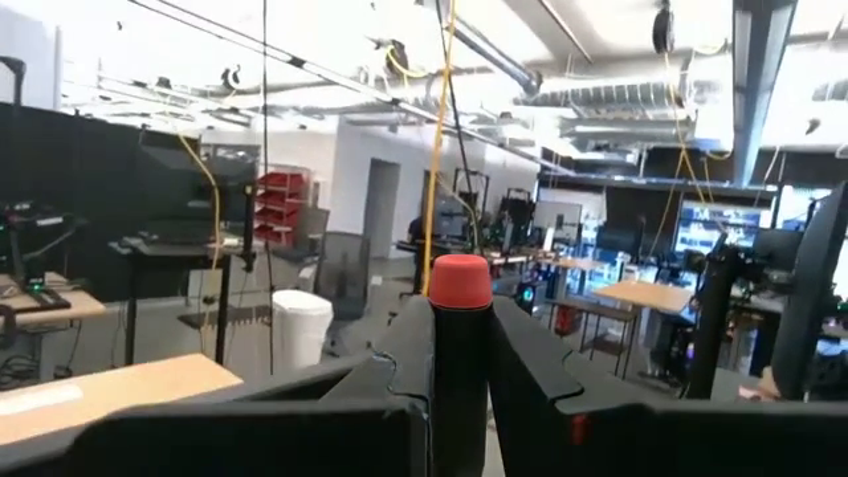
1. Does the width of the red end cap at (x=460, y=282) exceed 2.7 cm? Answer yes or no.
no
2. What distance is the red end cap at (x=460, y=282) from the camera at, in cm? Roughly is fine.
Estimated at 10 cm.
